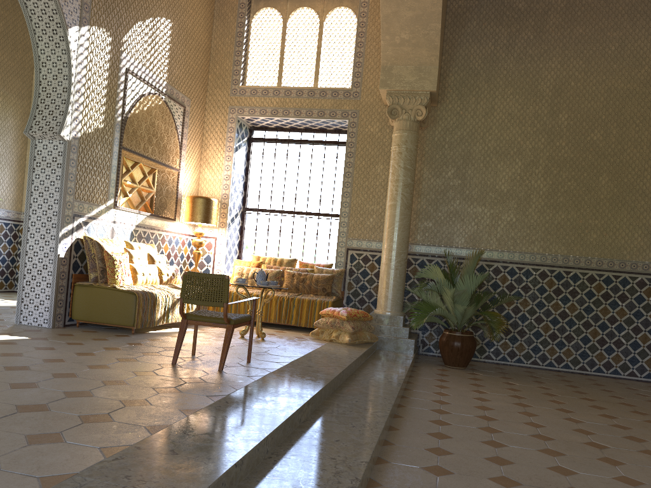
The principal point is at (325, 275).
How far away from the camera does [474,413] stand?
7.60 meters

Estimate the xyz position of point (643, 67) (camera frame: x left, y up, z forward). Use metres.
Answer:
(-6.79, 4.43, 12.00)

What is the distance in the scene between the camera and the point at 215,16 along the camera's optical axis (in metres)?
14.1

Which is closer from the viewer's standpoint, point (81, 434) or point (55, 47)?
point (81, 434)

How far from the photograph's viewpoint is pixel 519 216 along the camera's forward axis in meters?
12.5

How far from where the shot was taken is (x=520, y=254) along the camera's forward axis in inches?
492

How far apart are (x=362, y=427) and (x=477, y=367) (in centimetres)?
673

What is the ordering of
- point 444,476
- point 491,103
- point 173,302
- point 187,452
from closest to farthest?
point 187,452 → point 444,476 → point 173,302 → point 491,103

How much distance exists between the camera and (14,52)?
1450cm

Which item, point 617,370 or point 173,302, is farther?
point 617,370

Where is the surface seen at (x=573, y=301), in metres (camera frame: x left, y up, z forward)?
(-5.39, -0.57, 12.26)

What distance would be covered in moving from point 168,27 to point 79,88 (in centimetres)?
347

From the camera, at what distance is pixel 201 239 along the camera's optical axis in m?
13.2

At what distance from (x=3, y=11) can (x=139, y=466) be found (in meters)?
14.6

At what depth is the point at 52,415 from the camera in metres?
4.59

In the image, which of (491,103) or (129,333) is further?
(491,103)

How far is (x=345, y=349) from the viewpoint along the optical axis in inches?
398

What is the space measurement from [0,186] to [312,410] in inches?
482

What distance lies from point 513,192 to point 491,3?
170 inches

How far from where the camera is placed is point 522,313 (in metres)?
12.5

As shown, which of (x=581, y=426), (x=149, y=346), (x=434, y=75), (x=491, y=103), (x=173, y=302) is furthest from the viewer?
(x=491, y=103)

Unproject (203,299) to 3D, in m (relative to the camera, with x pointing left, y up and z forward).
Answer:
(1.56, -0.31, 7.17)

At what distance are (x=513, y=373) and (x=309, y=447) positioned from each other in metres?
7.59
